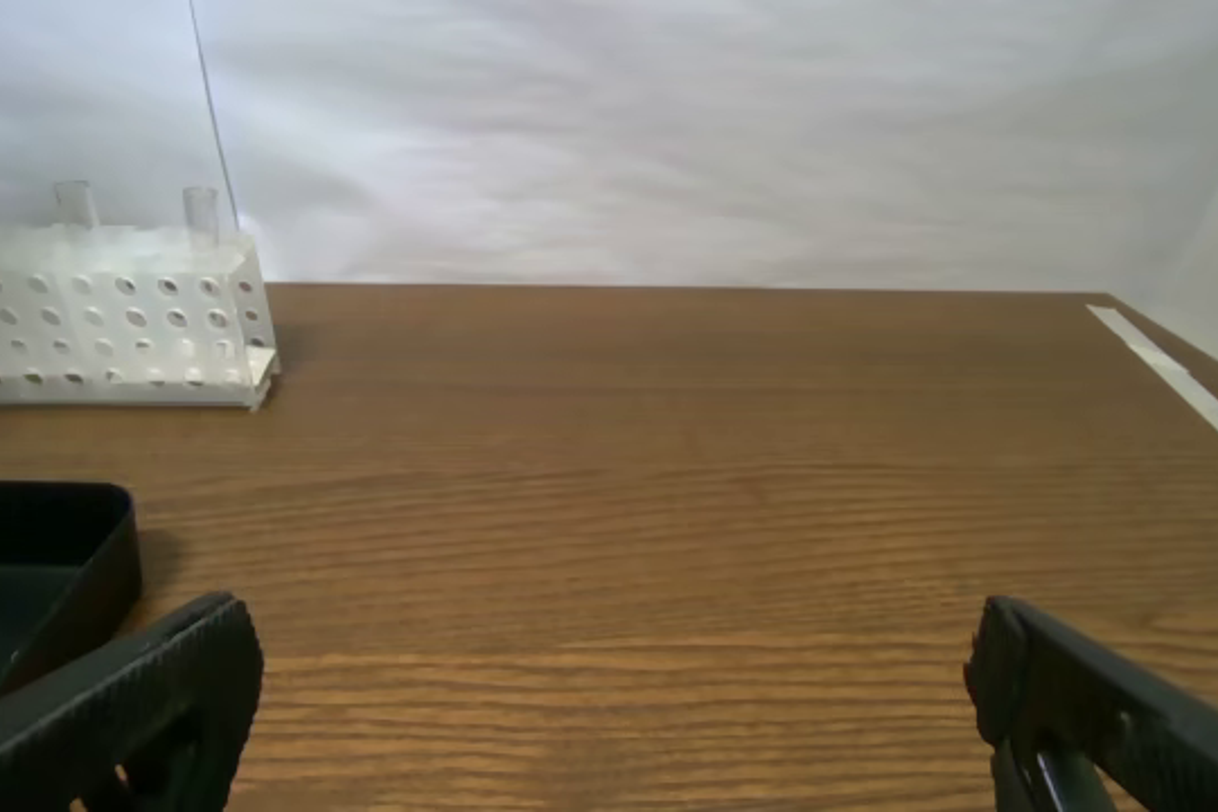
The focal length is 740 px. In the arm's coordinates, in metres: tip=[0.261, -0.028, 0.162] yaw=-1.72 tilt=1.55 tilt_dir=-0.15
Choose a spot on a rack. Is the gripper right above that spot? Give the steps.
Rack: pixel (89, 316)
Where the gripper would land: below the picture
Error right in the picture ≈ -0.296 m
Error up in the picture ≈ 0.304 m
Picture right, in the arm's axes = (cos(yaw), sin(yaw)) = (cos(-1.72), sin(-1.72)) = (-0.149, -0.989)
Picture up, in the arm's axes = (-sin(yaw), cos(yaw)) = (0.989, -0.149)
Move = error right × picture right + error up × picture up = -0.296 × (-0.149, -0.989) + 0.304 × (0.989, -0.149) = (0.345, 0.247) m
New position = tip + move = (0.261, -0.028) + (0.345, 0.247) = (0.606, 0.219) m
Distance to move = √(0.345² + 0.247²) = 0.424 m
Lined up (within 0.02 m)? 0.424 ≥ 0.02, so no
